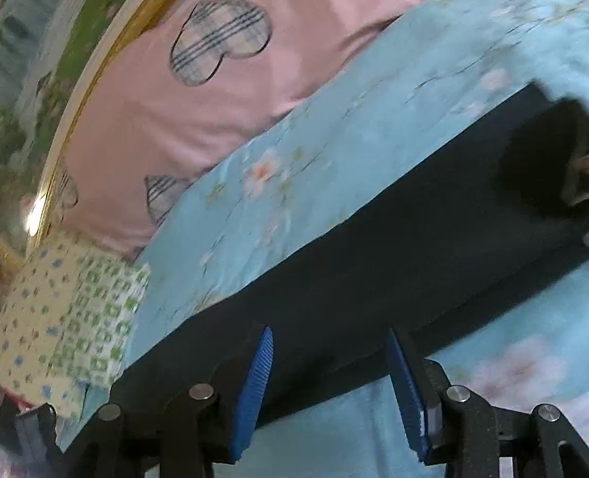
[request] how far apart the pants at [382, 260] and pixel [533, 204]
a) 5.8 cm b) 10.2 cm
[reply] b
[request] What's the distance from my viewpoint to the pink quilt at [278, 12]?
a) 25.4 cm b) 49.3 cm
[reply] b
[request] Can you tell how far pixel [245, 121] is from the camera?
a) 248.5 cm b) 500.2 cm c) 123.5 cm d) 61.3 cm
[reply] d
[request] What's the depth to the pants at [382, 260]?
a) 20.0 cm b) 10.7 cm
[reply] a
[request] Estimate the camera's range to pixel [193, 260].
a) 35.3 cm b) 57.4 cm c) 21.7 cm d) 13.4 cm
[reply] b
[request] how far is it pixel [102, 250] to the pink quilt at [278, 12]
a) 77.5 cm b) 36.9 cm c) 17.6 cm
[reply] a
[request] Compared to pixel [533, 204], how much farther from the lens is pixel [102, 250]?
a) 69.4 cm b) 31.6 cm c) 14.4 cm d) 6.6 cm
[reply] a
